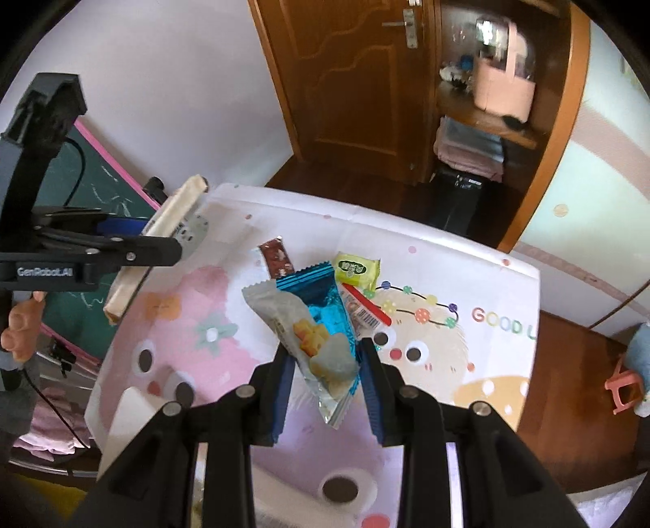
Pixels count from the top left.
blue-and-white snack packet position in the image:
[317, 345]
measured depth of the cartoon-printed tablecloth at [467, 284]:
30.3 centimetres
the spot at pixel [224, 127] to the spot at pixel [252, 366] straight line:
116.3 centimetres
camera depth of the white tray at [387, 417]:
not in view
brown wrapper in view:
yes
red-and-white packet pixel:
[366, 315]
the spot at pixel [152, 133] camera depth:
66.6 centimetres
